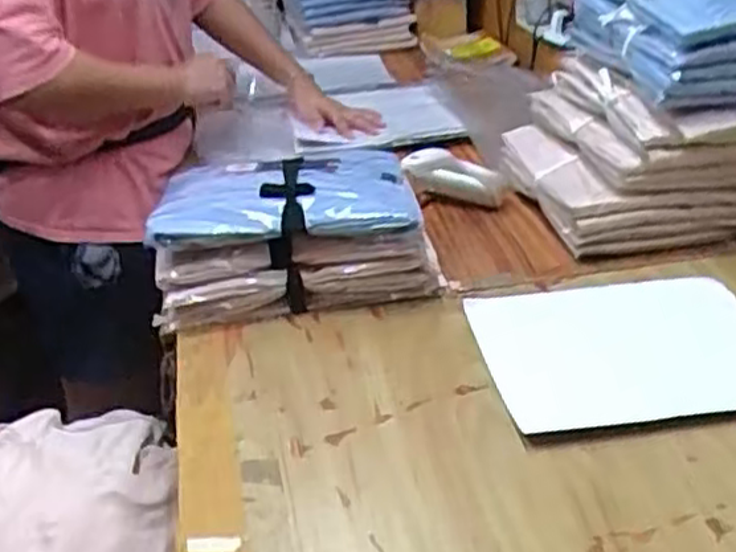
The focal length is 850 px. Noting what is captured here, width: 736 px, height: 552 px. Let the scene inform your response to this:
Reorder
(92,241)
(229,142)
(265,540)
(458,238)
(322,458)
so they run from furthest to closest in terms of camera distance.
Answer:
(229,142), (92,241), (458,238), (322,458), (265,540)

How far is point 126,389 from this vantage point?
1.390 metres

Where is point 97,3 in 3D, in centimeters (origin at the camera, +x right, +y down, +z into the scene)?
(-35.2, -35.5, 109.7)

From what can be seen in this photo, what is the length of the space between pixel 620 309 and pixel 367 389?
28.6cm

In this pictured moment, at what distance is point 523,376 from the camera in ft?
2.945

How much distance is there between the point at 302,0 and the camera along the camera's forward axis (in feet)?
5.474

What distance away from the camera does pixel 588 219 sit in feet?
2.870

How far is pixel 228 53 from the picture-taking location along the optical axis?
1443mm

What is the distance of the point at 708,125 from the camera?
2.751ft

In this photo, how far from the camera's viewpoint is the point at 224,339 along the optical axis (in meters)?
0.772

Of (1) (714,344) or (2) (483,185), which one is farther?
(2) (483,185)

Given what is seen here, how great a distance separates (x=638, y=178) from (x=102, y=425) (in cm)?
66.3

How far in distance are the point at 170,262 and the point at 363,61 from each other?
98.6cm

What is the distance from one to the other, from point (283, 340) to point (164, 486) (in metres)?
0.214

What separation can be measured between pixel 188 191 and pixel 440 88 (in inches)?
23.73

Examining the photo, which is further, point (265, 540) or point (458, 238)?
point (458, 238)

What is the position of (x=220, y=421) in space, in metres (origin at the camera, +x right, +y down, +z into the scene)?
(-0.115, 0.114, 0.670)

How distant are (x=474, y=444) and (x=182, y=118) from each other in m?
0.759

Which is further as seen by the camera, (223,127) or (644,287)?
(223,127)

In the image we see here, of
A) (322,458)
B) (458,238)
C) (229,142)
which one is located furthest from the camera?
(229,142)

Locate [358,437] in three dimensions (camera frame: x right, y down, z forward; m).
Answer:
(-0.007, 0.123, 0.653)

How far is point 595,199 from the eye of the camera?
0.874m

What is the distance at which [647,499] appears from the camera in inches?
22.99
